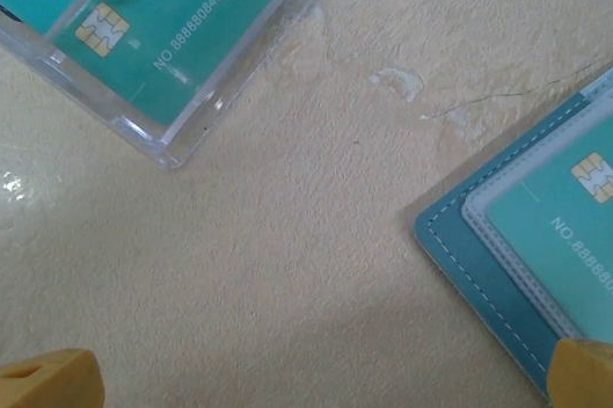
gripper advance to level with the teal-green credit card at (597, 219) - 1in.
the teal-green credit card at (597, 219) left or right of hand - Right.
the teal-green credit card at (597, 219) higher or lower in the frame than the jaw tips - Higher.
